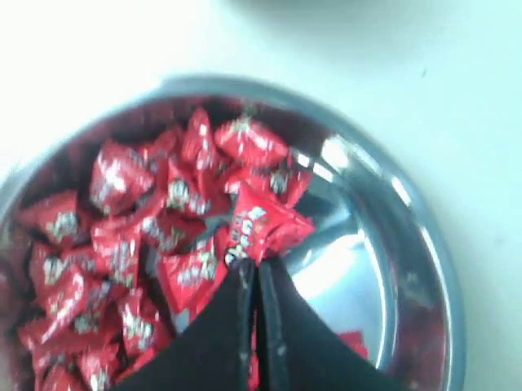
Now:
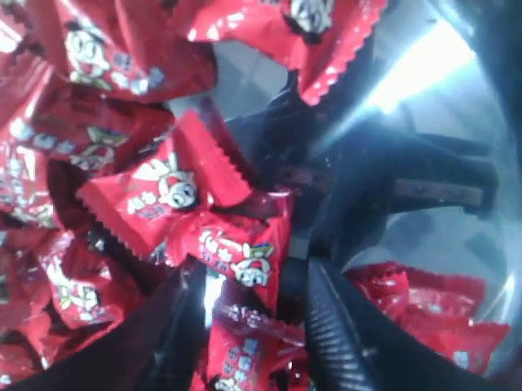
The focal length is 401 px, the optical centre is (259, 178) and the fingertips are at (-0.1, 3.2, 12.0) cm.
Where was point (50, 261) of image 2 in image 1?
[124, 308]
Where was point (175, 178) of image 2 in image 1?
[211, 259]
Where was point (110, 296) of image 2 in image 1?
[158, 331]
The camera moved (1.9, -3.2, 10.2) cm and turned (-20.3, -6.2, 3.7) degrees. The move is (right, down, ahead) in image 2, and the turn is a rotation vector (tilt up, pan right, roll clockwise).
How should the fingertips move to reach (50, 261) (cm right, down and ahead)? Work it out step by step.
In image 1: (124, 308)
Lens distortion: small
With the camera's turn undone = (124, 308) rotated by (20.3, 6.2, -3.7) degrees = (180, 166)
Shift in x = 180 - 50 = 130 px
Pixels from centre = 180 - 259 = -79 px
Depth = (focal length · move right - pixels from centre · move ahead) / shift = (401 · 1.9 - (-79) · 10.2) / 130 = (761.9 - (-805.8)) / 130 = 1567.7 / 130 = 12.1 cm
Right of the camera = (x - centre x) · depth / focal length = (50 - 259) · 12.1 / 401 = -6.3 cm
Down from the camera = (y - centre y) · depth / focal length = (261 - 178) · 12.1 / 401 = 2.5 cm
Offset = (right, down, depth) - fingertips = (-6.3, 2.5, 12.1) - (-0.1, 3.2, 12.0) = (-6.2, -0.7, 0.1) cm
Between the fingers? no
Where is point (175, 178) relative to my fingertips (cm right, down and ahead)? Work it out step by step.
In image 1: (211, 259)
Lens distortion: small
With the camera's turn undone = (211, 259) rotated by (20.3, 6.2, -3.7) degrees = (256, 117)
Shift in x = 256 - 175 = 81 px
Pixels from centre = 256 - 259 = -3 px
Depth = (focal length · move right - pixels from centre · move ahead) / shift = (401 · 1.9 - (-3) · 10.2) / 81 = (761.9 - (-30.6)) / 81 = 792.5 / 81 = 9.8 cm
Right of the camera = (x - centre x) · depth / focal length = (175 - 259) · 9.8 / 401 = -2.1 cm
Down from the camera = (y - centre y) · depth / focal length = (178 - 178) · 9.8 / 401 = 0.0 cm
Offset = (right, down, depth) - fingertips = (-2.1, 0.0, 9.8) - (-0.1, 3.2, 12.0) = (-2.0, -3.2, -2.2) cm
Between the fingers? no
